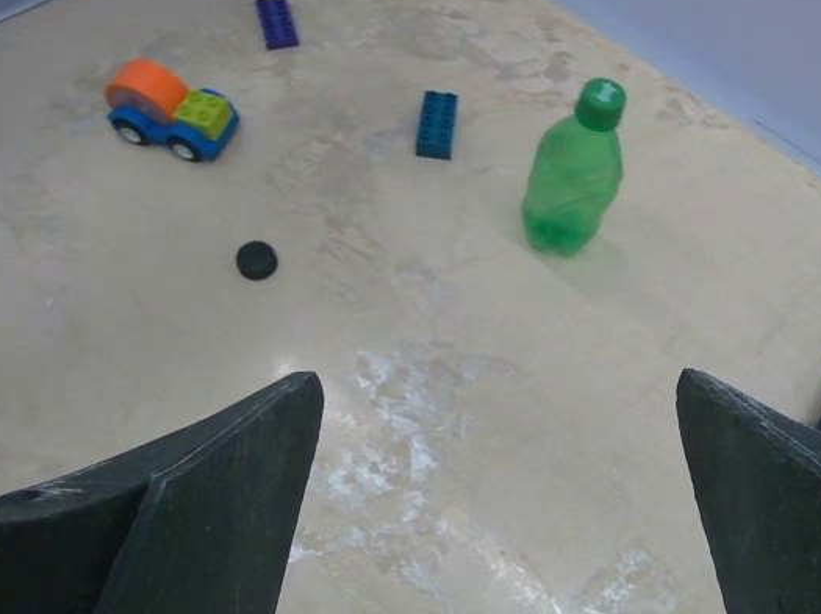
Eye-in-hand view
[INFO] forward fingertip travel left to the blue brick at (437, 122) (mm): 396
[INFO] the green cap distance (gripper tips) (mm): 286
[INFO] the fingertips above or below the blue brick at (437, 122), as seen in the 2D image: below
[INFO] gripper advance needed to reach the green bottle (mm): 267
